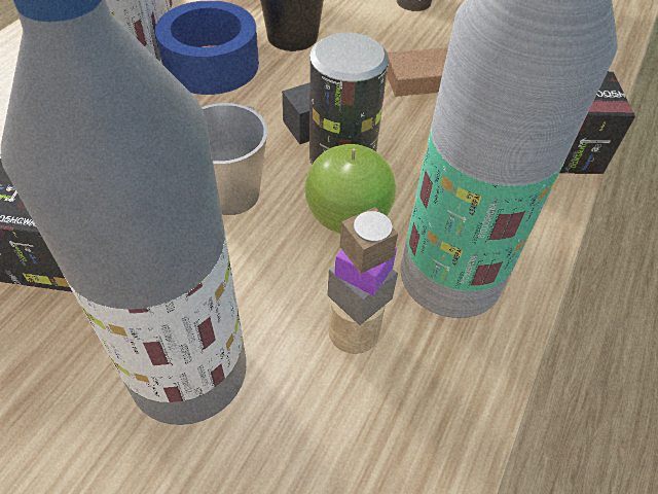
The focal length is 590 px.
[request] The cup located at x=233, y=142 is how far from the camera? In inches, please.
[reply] 21 inches.
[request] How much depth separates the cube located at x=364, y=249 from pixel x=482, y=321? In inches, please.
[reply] 5 inches.
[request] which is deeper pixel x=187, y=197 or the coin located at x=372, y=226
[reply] The coin located at x=372, y=226.
